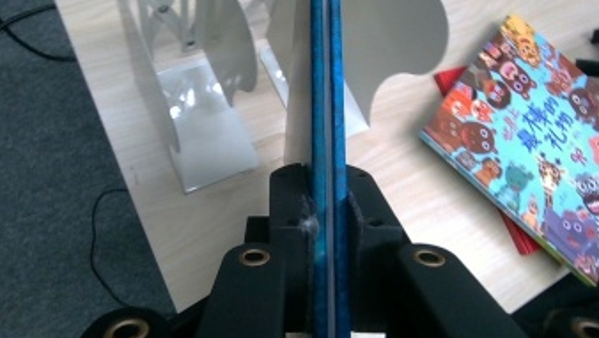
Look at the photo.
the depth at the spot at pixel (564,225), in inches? Estimated at 17.7 inches.
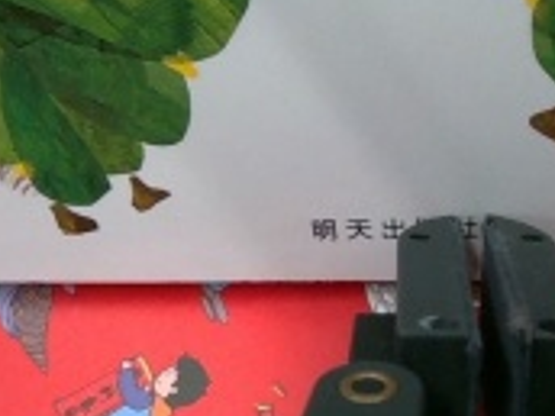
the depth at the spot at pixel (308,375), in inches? Estimated at 4.3 inches.
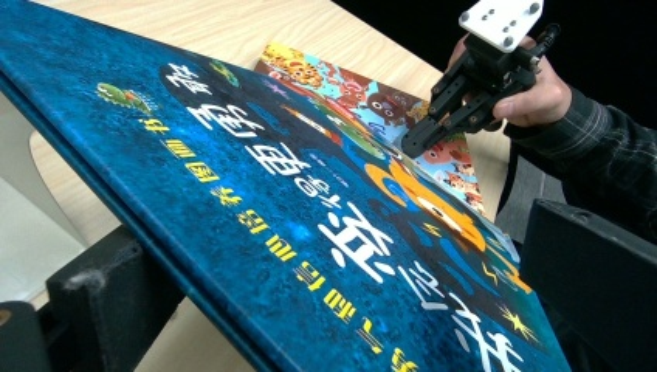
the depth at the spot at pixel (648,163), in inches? Estimated at 13.8 inches.
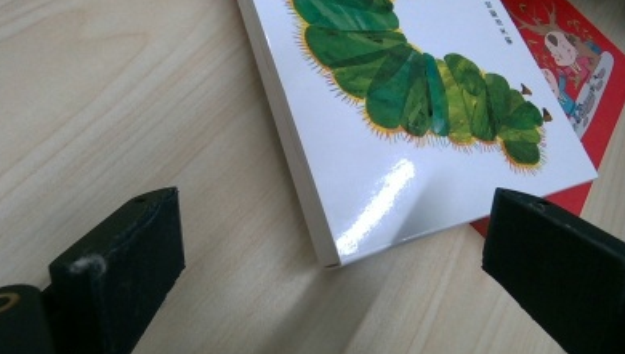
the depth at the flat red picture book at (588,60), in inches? Estimated at 8.2 inches.
